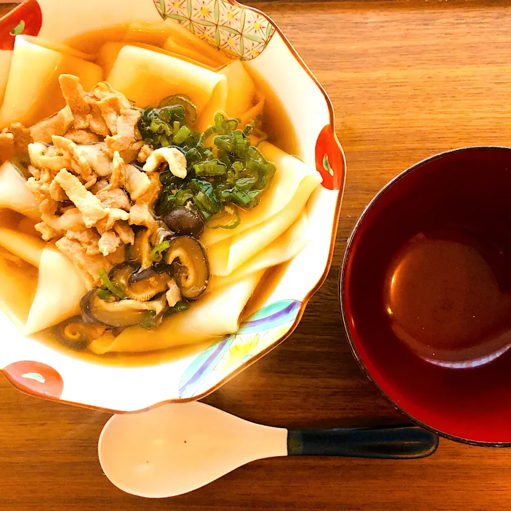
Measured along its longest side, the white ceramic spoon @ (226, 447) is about 16 centimetres.
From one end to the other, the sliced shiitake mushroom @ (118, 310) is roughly 4 centimetres.
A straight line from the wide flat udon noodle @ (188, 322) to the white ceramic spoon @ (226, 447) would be 6 centimetres long.
